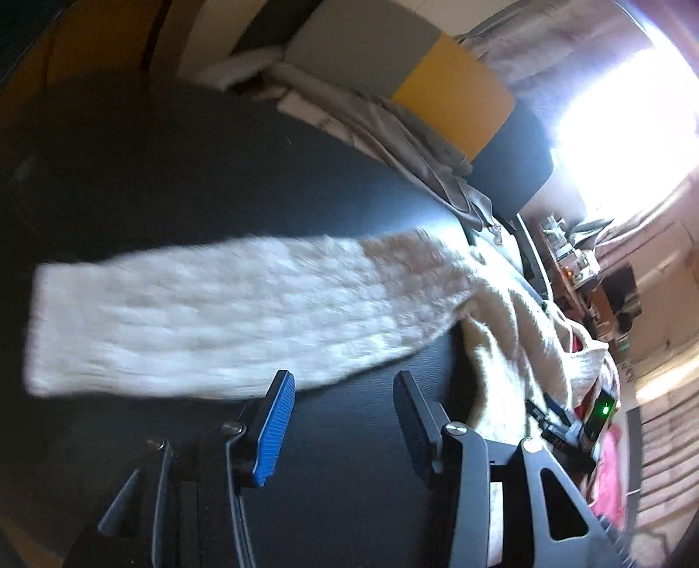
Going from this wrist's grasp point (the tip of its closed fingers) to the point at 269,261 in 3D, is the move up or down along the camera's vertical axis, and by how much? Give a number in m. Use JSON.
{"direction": "up", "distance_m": 0.069}

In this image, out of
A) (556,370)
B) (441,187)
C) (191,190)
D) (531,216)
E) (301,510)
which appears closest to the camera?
(301,510)

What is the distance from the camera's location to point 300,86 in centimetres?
54.1

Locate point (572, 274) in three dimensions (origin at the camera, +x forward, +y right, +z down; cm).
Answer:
(122.2, 142.7, -17.0)

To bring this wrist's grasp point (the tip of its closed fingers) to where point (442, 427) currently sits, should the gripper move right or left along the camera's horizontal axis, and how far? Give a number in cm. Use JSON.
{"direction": "right", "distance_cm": 3.2}

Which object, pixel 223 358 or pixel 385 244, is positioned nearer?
pixel 223 358

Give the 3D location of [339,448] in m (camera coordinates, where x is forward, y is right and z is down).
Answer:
(0.184, -0.004, 0.112)

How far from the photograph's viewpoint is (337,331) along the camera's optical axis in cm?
22.1

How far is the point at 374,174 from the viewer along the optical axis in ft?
1.274

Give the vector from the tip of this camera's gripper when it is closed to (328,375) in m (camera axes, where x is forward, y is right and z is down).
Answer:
(0.071, -0.012, 0.022)

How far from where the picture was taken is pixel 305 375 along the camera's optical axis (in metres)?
0.192

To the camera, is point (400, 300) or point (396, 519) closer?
point (396, 519)

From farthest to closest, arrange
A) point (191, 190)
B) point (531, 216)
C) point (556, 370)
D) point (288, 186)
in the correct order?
point (531, 216) > point (556, 370) > point (288, 186) > point (191, 190)

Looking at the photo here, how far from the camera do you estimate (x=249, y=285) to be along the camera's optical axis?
0.666 feet

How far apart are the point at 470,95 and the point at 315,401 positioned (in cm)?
101.5

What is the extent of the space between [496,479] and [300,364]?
0.156 meters

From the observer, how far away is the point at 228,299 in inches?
7.46

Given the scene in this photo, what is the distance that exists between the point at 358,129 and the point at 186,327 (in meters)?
0.639

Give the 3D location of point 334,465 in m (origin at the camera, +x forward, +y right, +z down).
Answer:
(0.175, -0.008, 0.124)

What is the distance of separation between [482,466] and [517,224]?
1.272 meters

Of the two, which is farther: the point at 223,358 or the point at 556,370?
the point at 556,370

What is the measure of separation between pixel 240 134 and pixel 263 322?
0.847 feet

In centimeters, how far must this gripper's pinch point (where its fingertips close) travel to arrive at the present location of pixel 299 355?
7.5

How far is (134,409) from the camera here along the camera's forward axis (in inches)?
4.95

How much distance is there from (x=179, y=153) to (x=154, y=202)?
7.9cm

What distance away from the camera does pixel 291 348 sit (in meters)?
0.197

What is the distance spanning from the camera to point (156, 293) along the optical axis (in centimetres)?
16.3
